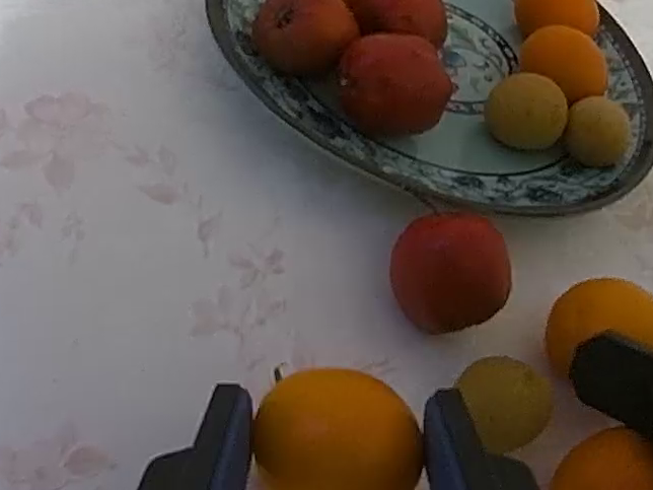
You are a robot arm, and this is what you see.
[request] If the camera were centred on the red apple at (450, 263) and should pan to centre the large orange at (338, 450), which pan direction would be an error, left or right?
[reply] right
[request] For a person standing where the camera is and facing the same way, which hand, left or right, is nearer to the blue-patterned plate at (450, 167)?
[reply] right
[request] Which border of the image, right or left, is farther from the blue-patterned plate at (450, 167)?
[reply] left
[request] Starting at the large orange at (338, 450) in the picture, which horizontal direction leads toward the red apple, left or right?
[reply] right
